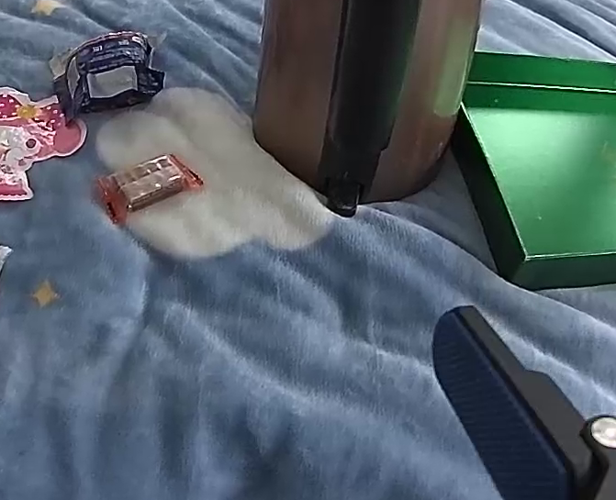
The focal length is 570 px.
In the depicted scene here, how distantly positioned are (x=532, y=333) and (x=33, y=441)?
26.5 cm

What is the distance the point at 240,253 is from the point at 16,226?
0.442ft

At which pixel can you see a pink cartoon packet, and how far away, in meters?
(8, 146), 0.330 meters

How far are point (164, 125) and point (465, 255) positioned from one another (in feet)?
0.716

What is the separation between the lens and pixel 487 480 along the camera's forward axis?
243mm

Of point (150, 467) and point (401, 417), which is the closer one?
point (150, 467)

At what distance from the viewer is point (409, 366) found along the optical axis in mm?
284

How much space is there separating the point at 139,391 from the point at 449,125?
0.250m

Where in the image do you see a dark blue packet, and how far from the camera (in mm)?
(111, 75), 360 mm

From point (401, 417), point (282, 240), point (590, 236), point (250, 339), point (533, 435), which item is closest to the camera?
point (533, 435)

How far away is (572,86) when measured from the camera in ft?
1.570

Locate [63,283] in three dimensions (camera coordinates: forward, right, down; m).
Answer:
(0.288, -0.131, 0.021)

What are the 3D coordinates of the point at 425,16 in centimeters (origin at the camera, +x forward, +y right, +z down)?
(26.9, 6.4, -11.6)

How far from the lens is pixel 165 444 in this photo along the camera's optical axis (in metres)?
0.243

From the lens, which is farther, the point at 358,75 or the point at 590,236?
the point at 590,236

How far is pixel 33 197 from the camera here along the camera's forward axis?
1.039 ft

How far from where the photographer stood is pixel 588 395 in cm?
28.1

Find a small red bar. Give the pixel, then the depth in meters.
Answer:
(151, 183), 0.333 meters

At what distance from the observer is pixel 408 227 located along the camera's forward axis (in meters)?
0.338

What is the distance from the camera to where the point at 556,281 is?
0.325 m
